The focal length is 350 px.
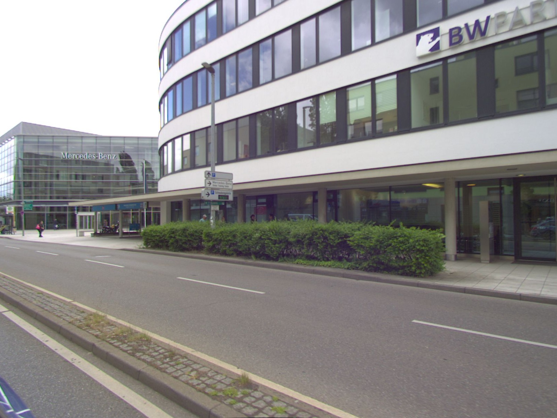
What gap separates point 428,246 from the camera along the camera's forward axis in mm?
8754

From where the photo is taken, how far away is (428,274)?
8.81 m

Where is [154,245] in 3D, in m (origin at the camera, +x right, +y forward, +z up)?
(-6.12, 17.00, -1.73)

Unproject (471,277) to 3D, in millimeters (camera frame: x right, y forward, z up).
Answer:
(5448, 9932, -1874)

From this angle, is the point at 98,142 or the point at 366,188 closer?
the point at 366,188

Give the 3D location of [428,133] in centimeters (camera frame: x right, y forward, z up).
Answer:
(538, 1262, 263)

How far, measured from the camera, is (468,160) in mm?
11717

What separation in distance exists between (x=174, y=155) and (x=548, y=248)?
20.8m

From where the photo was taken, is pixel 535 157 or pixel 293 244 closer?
pixel 535 157

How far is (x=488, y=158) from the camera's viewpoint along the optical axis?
11334 mm

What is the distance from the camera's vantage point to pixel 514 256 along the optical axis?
40.3ft

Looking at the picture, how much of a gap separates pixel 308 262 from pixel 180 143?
53.4ft

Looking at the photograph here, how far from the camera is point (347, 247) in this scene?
36.7ft

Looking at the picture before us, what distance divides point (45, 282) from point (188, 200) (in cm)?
1087

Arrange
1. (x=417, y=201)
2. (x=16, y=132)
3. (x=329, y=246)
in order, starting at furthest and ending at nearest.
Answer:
(x=16, y=132), (x=417, y=201), (x=329, y=246)

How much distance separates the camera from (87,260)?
15.2 m

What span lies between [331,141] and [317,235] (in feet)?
28.7

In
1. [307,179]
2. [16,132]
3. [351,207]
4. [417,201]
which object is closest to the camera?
[307,179]

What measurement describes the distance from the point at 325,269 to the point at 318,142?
677 cm

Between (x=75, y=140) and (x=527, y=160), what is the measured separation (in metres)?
67.6

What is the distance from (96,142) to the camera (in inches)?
2423

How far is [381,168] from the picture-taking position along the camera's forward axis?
44.8 feet

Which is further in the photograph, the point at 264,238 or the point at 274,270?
the point at 264,238
